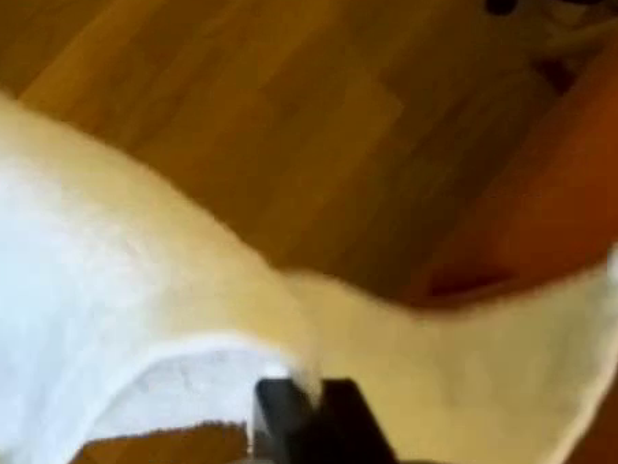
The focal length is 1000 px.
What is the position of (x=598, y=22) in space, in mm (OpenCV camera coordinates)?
(391, -287, 1520)

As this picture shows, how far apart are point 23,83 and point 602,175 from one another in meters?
0.690

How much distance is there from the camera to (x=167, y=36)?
132.5 cm

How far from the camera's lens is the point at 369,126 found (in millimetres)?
1417

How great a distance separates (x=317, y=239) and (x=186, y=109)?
0.245m

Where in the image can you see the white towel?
(86, 238)

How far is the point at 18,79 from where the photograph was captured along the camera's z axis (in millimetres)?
1242

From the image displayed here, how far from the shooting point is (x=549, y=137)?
1.021 meters

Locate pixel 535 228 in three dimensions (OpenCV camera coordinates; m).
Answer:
(0.192, -0.001, 0.925)

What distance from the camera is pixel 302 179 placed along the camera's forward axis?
137.0 centimetres

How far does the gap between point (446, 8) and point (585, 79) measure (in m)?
0.466

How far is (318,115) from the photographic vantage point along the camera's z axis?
1391mm

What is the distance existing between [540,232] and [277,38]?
58.0cm

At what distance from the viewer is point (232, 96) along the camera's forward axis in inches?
53.06

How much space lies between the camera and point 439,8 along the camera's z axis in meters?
1.480
